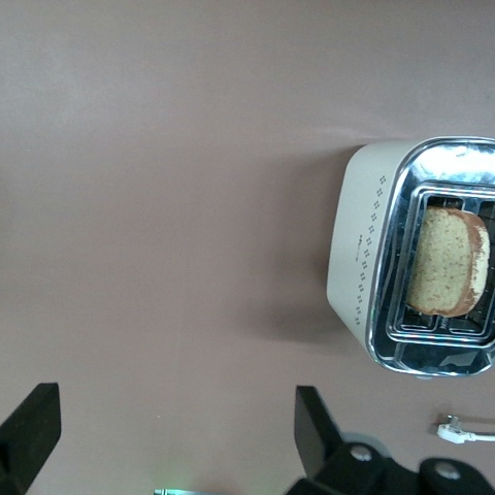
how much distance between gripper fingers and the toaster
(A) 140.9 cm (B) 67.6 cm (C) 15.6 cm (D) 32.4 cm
(D) 32.4 cm
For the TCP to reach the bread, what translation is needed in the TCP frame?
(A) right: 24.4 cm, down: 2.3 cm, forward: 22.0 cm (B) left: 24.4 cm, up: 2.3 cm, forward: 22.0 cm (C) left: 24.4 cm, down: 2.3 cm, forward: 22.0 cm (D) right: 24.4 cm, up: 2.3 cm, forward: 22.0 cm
(D) right: 24.4 cm, up: 2.3 cm, forward: 22.0 cm
